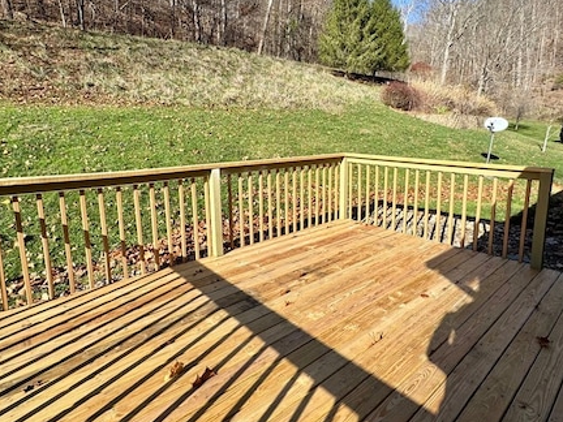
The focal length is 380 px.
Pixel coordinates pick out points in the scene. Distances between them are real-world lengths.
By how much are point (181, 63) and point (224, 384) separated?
41.7 feet

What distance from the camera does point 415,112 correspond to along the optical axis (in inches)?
611

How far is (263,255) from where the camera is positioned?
3666 mm

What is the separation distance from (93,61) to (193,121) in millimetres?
4340

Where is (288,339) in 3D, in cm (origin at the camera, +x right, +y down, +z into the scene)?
(4, 76, 229)

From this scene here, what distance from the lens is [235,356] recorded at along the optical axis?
2.14 m

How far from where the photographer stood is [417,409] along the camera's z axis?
175 cm

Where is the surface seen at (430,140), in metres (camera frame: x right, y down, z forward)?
(4.50, -2.17, 11.33)

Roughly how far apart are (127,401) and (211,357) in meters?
0.48

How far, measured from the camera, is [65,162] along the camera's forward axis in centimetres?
584

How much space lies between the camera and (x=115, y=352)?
2.17 metres

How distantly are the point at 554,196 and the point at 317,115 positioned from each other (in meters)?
6.62

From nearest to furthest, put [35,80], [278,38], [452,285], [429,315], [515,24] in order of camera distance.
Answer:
[429,315]
[452,285]
[35,80]
[278,38]
[515,24]

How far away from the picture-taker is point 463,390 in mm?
1879

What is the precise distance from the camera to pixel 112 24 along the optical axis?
16.3 metres

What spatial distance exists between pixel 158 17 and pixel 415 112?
1283 centimetres

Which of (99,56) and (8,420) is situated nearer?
(8,420)

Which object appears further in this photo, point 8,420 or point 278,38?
point 278,38

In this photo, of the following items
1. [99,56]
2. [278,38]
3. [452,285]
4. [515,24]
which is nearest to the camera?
[452,285]

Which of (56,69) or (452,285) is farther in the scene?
(56,69)

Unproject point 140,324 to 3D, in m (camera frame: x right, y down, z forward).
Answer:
(-0.90, 0.72, 2.44)

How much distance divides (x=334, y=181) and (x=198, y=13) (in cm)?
1515

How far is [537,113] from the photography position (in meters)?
26.7
